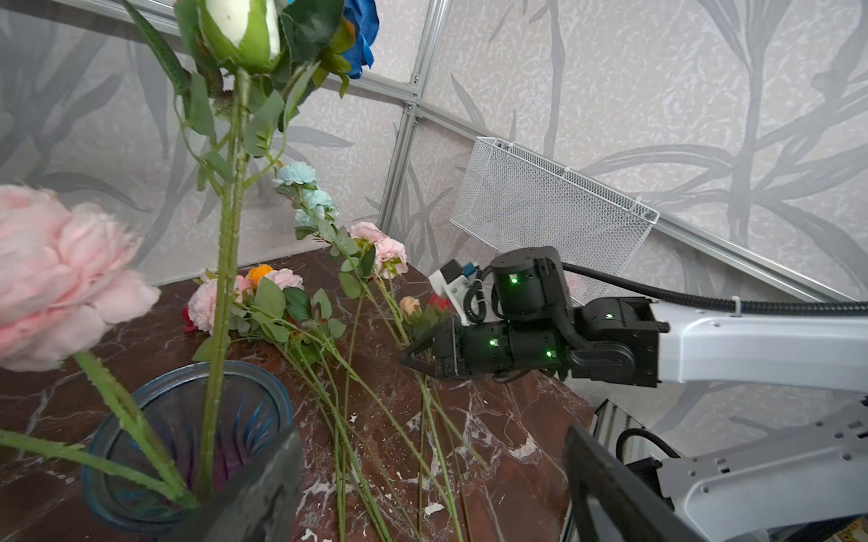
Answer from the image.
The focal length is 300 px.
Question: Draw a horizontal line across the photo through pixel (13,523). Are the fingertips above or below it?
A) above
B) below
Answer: A

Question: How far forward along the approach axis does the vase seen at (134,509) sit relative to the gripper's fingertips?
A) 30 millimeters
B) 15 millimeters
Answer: A

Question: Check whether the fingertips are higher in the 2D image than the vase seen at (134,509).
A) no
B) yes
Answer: B

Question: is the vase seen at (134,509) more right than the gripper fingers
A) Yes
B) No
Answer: B

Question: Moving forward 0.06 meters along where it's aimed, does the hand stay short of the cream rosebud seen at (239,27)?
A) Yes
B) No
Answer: A

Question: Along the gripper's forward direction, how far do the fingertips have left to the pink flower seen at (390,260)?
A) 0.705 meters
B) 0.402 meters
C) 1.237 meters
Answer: B

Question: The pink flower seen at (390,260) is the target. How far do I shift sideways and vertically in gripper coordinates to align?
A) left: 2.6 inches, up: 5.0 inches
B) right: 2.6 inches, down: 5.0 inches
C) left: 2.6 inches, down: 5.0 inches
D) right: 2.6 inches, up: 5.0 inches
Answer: C

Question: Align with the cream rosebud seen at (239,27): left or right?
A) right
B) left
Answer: B

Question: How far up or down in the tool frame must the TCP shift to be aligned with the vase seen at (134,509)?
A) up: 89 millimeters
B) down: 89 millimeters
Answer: B

